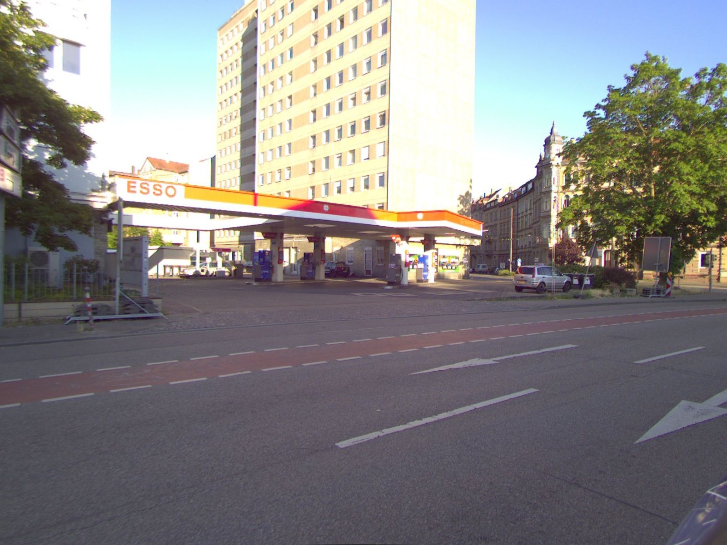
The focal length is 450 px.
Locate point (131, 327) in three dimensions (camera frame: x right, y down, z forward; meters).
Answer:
(-5.50, 1.24, 10.64)

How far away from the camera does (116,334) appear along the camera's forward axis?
9899 mm

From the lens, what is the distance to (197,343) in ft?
29.4

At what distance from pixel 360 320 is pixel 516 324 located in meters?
4.43

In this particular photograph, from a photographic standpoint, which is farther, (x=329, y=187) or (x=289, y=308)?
(x=329, y=187)

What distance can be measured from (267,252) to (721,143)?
95.0 ft

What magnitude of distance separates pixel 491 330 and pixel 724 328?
637 centimetres

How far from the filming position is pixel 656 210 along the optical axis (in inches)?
1311

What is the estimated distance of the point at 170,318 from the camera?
12082mm

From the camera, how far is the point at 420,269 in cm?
3220

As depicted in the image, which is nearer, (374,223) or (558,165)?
(374,223)

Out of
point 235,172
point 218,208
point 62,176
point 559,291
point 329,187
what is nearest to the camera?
point 62,176

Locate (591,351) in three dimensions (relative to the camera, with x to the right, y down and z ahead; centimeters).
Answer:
(424, 141, 845)

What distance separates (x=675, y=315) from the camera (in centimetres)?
1566

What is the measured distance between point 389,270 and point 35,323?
19.9 m

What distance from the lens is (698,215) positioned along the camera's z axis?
103 feet

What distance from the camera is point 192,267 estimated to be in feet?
119

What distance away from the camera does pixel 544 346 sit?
8.87 metres

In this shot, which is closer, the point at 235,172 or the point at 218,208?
the point at 218,208

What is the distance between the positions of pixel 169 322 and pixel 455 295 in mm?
14573

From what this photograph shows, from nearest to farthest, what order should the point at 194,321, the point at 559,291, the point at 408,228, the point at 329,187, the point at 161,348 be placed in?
the point at 161,348 < the point at 194,321 < the point at 559,291 < the point at 408,228 < the point at 329,187

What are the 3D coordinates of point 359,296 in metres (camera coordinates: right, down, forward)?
(-0.19, 1.02, 19.87)

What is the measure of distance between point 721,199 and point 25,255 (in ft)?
128
